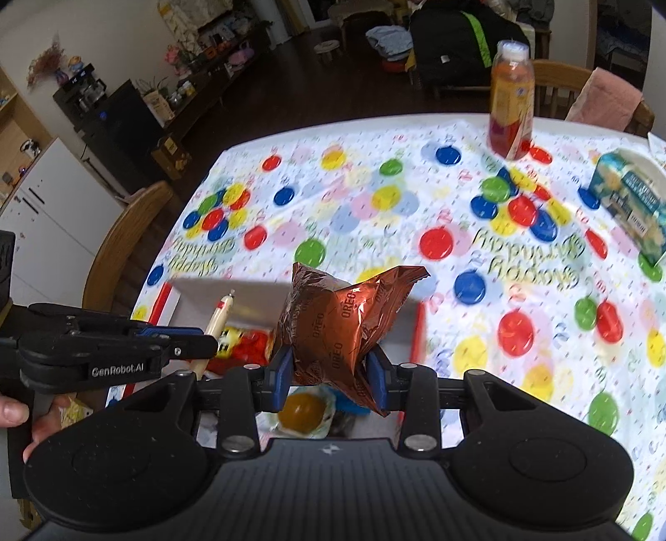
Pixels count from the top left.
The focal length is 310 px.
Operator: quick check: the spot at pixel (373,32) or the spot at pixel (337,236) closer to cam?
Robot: The spot at pixel (337,236).
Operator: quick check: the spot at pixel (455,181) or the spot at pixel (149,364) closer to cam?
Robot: The spot at pixel (149,364).
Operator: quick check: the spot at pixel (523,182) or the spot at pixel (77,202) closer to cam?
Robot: The spot at pixel (523,182).
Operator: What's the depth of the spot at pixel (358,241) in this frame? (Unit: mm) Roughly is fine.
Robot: Depth: 411 millimeters.
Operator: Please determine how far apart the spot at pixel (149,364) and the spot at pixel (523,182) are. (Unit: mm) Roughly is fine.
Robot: I get 479 millimeters.
